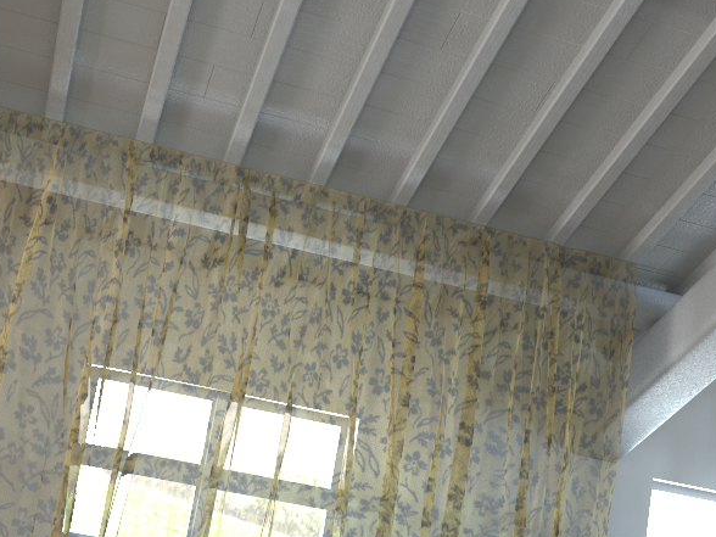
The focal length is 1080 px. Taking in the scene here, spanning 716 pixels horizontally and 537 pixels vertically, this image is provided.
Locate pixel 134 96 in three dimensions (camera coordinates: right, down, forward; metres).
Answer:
(-1.02, -0.79, 4.92)

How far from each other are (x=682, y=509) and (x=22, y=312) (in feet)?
22.0

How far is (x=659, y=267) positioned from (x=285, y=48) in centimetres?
241

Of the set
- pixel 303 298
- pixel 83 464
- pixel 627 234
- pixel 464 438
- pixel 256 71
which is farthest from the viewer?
pixel 464 438

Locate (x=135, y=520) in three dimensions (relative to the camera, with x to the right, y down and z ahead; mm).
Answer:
(-1856, 2106, 8846)

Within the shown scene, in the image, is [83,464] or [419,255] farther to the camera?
[419,255]

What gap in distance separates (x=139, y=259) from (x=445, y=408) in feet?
11.2

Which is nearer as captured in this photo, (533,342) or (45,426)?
(45,426)

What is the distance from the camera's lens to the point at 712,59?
15.3ft

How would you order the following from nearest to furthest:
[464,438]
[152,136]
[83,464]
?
[152,136] → [83,464] → [464,438]

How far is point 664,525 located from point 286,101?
11.6ft

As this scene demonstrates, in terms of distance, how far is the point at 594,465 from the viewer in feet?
36.1

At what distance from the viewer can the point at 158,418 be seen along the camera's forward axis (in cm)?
1058

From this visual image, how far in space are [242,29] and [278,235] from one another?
20.3ft

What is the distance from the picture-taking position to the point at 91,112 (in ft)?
16.4

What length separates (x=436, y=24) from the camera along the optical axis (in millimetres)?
4593

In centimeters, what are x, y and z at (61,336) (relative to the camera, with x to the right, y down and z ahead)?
(-298, 68, 1066)

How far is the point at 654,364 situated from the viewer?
564 centimetres

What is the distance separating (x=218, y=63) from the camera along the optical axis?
476 cm

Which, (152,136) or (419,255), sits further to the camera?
(419,255)

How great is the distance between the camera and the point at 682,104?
493cm

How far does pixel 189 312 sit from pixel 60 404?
158cm

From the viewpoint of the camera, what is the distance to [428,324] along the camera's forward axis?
11134 millimetres
